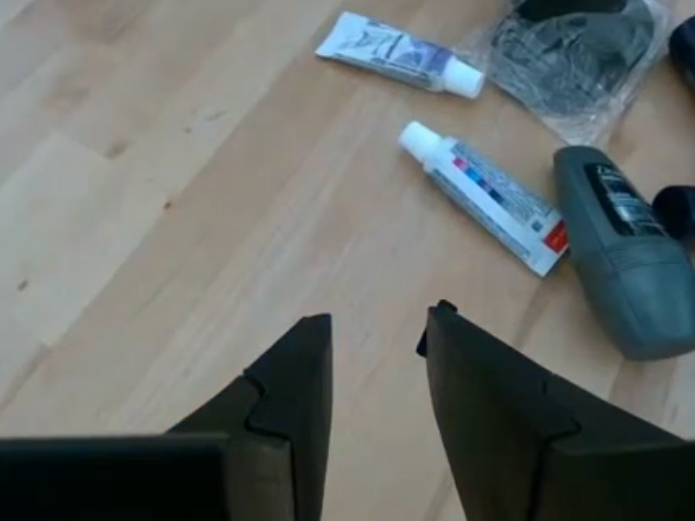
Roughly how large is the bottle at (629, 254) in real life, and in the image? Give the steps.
Physical span ≈ 10.4 cm
Opposite edges: (582, 146), (673, 355)
Apparent span = √((673 - 582)² + (355 - 146)²) = 228 px
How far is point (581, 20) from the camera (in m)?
0.299
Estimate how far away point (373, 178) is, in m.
0.279
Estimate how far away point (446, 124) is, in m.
0.296
